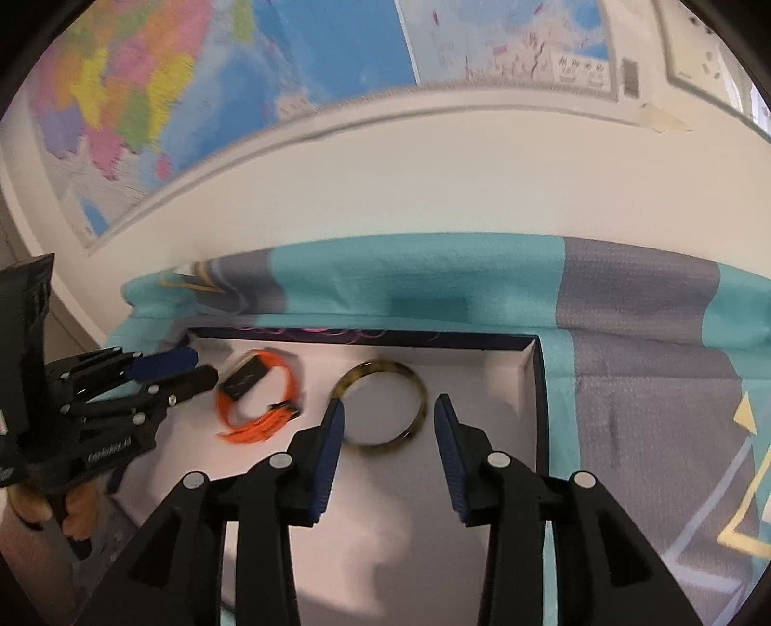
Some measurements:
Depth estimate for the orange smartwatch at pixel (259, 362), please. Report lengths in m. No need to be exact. Its depth is about 0.21 m.
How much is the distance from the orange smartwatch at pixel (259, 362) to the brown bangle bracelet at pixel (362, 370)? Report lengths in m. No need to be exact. Estimated: 0.08 m.
